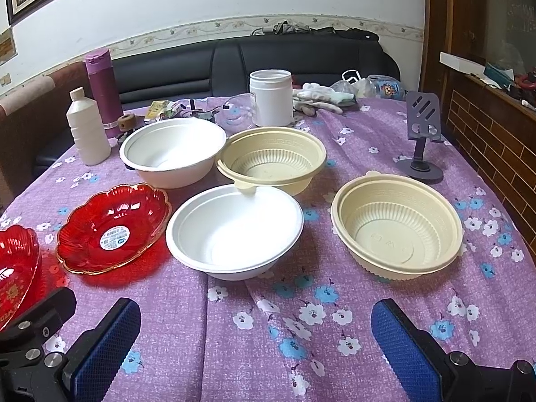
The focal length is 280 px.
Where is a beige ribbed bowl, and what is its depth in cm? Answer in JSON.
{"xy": [398, 227], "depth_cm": 30.3}
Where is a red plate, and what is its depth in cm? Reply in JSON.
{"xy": [109, 231], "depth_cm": 33.3}
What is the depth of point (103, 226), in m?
0.343
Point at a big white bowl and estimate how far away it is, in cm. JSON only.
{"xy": [229, 233], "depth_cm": 30.7}
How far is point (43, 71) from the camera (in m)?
1.478
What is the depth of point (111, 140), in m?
0.572
